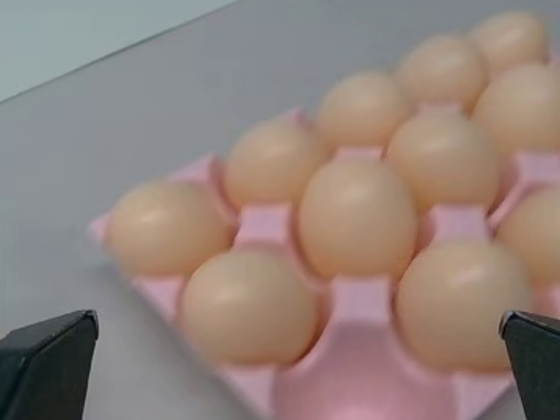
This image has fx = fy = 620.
Query: How wide does the egg at 358,221 measure? (in m)
Result: 0.037 m.
